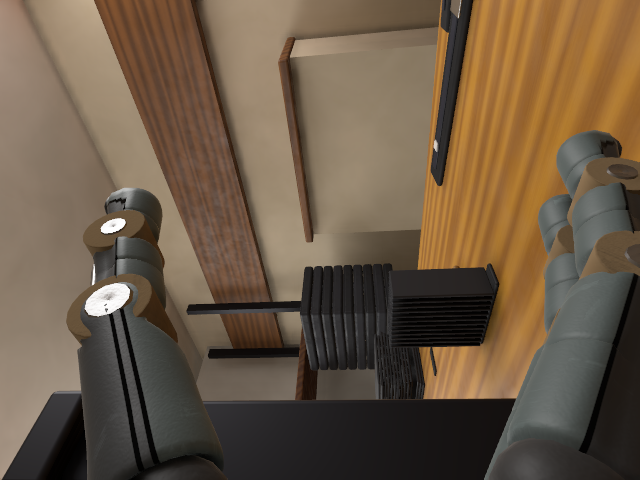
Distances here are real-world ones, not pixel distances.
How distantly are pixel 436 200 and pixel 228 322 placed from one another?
241.8cm

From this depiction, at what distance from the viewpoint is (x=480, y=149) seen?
0.56 metres

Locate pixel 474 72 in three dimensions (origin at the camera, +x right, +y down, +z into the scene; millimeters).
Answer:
(222, -240, 575)

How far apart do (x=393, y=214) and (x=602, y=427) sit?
2.03m

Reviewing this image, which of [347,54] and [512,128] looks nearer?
[512,128]

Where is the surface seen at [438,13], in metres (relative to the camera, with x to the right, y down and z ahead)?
(0.498, -0.952, 1.685)

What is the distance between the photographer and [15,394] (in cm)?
159.5

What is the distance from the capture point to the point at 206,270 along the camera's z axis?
2.65 metres

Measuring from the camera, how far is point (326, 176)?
191.0 centimetres

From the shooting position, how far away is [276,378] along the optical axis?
3.04m

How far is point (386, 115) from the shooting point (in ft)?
5.59

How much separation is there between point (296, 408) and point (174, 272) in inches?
109.81

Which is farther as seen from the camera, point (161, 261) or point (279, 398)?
point (279, 398)

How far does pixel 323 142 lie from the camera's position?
179.6 cm

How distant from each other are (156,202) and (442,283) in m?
0.47

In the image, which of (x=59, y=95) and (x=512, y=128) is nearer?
(x=512, y=128)

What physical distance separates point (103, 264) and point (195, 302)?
3.04 meters

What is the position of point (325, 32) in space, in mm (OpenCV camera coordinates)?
(24, -906, 1750)

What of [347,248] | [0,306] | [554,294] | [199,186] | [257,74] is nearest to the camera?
[554,294]

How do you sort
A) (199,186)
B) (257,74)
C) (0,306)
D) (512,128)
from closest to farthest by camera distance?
(512,128) → (0,306) → (257,74) → (199,186)

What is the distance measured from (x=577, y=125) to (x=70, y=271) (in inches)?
84.76

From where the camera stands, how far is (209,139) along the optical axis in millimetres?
2030

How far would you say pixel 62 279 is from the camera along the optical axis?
1876mm
